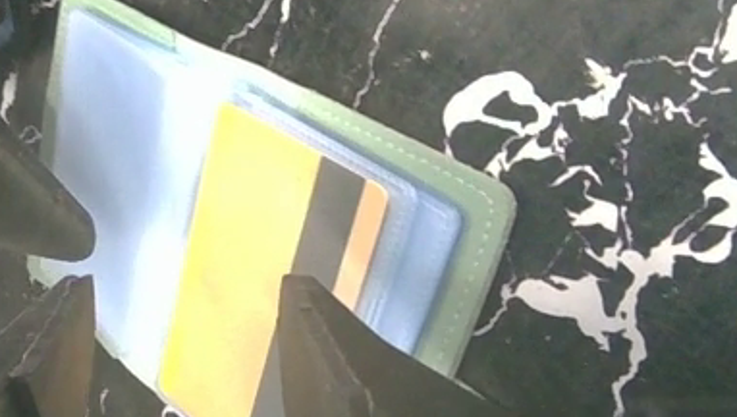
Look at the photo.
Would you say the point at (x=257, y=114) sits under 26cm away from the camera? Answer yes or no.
Yes.
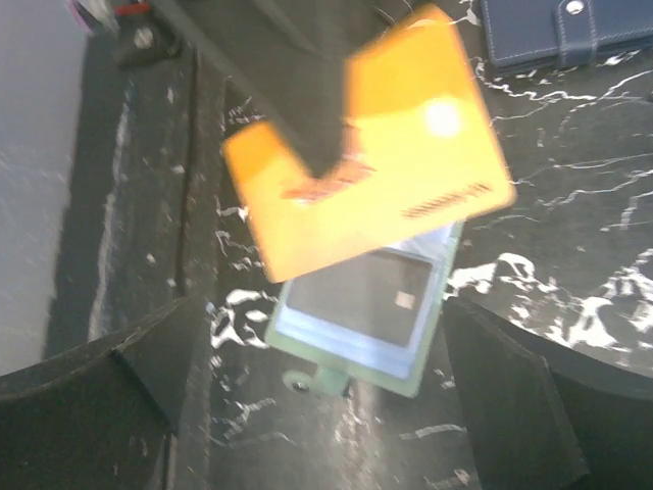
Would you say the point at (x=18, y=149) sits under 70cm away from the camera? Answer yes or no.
Yes.
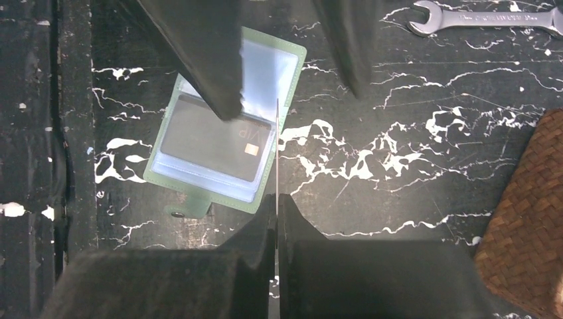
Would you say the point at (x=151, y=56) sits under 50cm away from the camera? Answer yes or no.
Yes.
